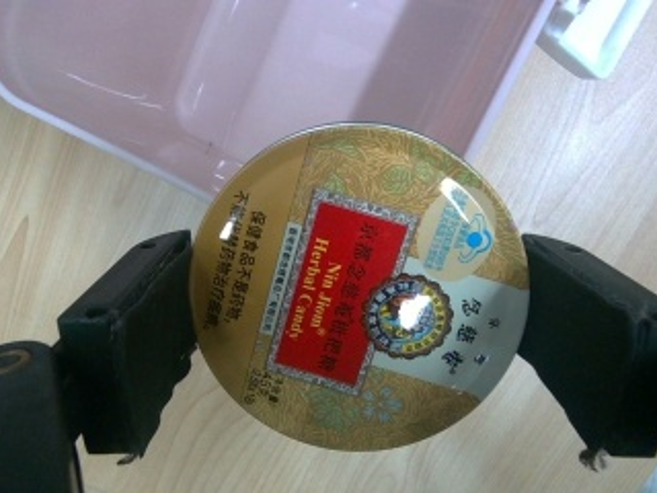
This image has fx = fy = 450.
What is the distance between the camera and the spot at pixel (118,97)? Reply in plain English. About 0.197 m from the camera.
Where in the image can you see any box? (267,83)
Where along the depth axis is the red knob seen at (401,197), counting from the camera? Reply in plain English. The camera can't see the red knob from here.
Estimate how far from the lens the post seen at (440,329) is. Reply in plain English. No post in view, so I can't say.
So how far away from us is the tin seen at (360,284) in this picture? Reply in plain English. Roughly 0.087 m.
